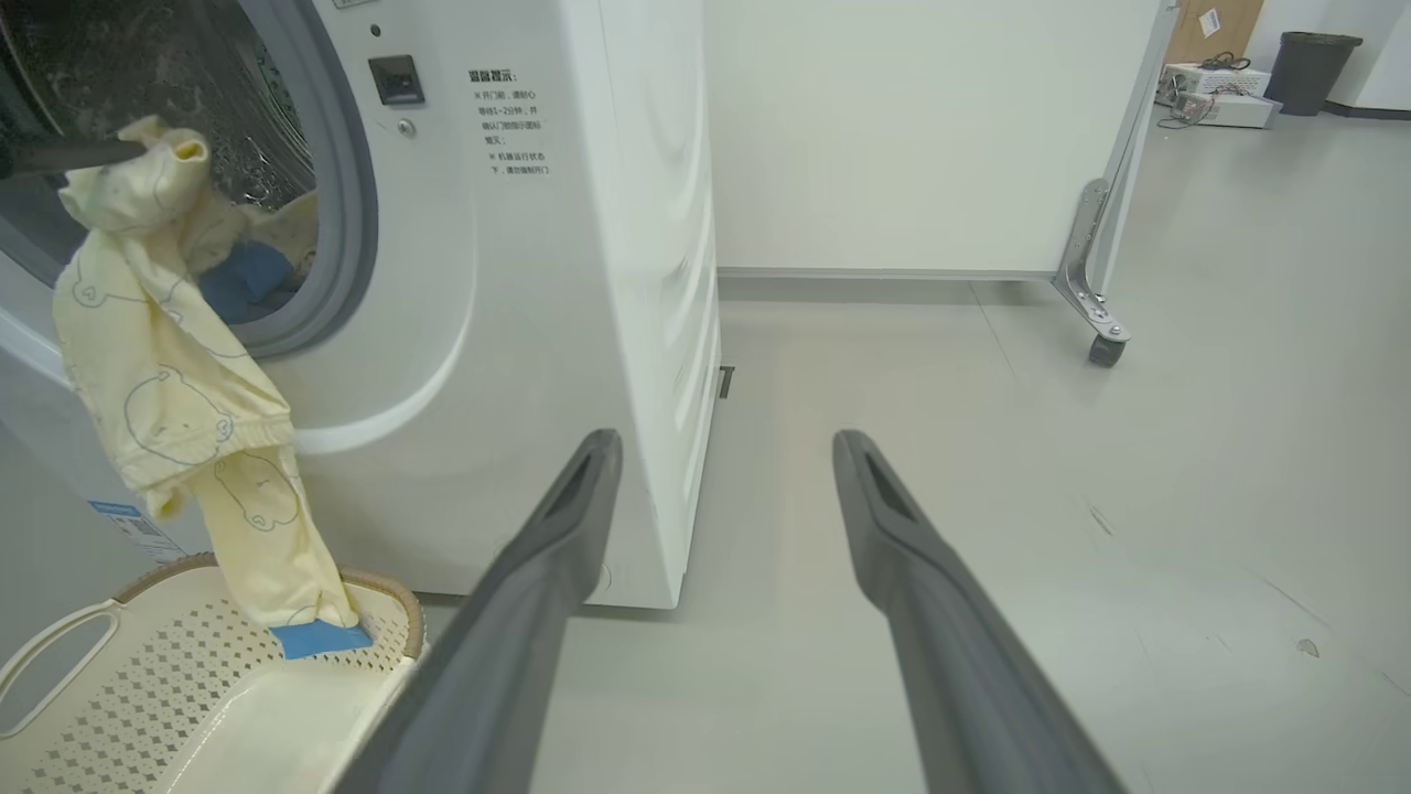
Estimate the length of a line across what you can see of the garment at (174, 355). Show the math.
True size ≈ 25.0 cm
Edge pixels: (123, 163), (242, 604)
Apparent size = √((242 - 123)² + (604 - 163)²) = 457 px
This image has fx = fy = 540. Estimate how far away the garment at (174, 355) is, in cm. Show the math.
Depth = focal length · true size / apparent size = 540 · 25.0 / 457 = 29.5 cm
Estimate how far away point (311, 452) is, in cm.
34.7
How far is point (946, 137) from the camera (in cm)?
67.1
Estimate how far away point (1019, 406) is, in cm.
64.3
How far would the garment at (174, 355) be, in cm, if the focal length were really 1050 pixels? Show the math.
Depth = focal length · true size / apparent size = 1050 · 25.0 / 457 = 57.4 cm
